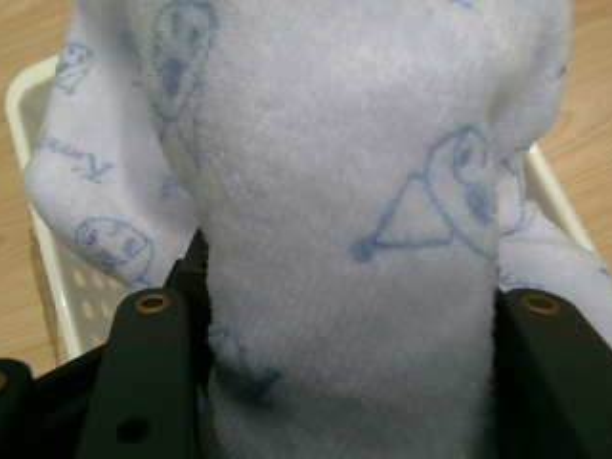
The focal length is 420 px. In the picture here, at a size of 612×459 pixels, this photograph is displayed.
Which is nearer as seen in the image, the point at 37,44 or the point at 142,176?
the point at 142,176

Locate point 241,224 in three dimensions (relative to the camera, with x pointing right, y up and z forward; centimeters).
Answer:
(-1.0, 0.1, 6.4)

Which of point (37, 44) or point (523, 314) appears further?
point (37, 44)

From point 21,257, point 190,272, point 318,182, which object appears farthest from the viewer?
point 21,257

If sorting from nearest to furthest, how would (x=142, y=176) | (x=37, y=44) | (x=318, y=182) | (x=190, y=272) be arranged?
1. (x=318, y=182)
2. (x=190, y=272)
3. (x=142, y=176)
4. (x=37, y=44)

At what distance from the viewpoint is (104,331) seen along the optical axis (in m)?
0.185

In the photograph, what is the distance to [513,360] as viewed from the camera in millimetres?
71

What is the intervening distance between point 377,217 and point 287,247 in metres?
0.014

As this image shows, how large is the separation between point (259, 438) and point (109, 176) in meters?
0.084

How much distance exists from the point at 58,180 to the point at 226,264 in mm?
76

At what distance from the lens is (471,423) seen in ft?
0.239

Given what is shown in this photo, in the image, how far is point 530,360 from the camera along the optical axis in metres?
0.065

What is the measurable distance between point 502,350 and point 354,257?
3.6 cm

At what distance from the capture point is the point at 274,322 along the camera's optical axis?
0.065 meters

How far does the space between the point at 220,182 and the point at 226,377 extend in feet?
0.111

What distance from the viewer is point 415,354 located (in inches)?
2.60

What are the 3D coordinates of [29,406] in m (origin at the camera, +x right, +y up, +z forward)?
(-0.042, -0.027, 0.060)

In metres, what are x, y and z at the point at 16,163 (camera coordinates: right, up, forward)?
(-0.194, 0.044, 0.264)

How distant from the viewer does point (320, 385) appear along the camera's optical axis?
0.215 ft

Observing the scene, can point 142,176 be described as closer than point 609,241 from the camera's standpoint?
Yes

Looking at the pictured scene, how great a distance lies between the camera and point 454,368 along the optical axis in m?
0.069

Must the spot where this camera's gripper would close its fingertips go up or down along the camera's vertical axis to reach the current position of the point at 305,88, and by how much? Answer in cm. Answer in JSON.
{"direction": "up", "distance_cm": 2.2}

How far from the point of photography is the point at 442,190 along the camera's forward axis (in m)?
0.063

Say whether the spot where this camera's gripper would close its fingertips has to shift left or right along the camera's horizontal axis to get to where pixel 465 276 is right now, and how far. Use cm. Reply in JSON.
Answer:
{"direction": "right", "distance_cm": 2.3}

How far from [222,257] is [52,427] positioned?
0.040m

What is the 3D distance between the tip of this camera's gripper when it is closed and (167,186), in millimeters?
43

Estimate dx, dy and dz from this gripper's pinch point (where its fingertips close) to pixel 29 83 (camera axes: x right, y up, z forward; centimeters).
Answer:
(-13.2, 7.1, 7.3)
